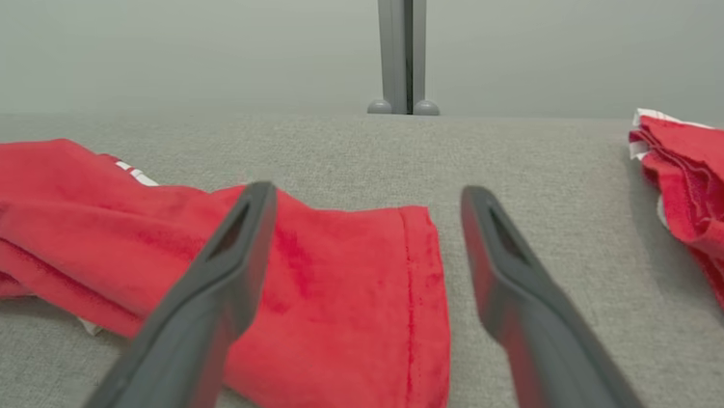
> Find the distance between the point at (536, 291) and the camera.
7.7 centimeters
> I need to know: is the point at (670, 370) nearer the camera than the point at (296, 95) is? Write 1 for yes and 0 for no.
1
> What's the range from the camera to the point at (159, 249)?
21.2 centimeters
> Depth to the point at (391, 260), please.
21.6 centimeters
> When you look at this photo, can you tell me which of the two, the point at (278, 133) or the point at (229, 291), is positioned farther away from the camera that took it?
the point at (278, 133)
